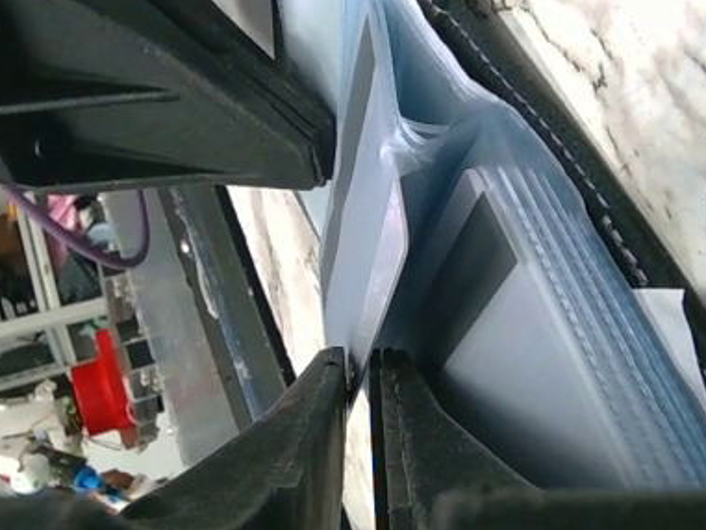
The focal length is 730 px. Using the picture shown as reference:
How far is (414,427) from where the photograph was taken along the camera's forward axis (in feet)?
0.324

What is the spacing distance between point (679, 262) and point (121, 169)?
14.0 centimetres

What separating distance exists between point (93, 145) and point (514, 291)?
0.127m

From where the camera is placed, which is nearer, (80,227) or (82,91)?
(82,91)

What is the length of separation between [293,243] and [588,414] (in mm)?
160

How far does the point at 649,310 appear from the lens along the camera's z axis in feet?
0.305

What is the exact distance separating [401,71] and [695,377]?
0.227 feet

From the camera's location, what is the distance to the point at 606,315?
0.308 ft

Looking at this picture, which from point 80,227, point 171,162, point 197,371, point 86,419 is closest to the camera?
point 171,162

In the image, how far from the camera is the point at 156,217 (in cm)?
51.7

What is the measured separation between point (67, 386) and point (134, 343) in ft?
1.168

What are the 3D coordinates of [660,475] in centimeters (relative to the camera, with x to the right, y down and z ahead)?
(3.7, 2.5, 8.5)

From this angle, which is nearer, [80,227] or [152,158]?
[152,158]

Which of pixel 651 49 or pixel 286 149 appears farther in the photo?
pixel 286 149

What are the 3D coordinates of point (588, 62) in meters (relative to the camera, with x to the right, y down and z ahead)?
(0.032, -0.028, 0.098)

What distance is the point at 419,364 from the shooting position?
0.466 ft

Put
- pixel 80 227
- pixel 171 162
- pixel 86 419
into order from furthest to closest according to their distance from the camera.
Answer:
1. pixel 80 227
2. pixel 86 419
3. pixel 171 162

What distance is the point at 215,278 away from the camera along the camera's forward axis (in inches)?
14.96

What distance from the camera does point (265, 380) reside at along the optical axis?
34.3cm

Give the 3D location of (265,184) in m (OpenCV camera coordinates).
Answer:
(-0.021, -0.019, 0.175)

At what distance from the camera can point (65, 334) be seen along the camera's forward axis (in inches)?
88.54

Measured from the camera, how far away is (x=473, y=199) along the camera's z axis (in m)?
0.111
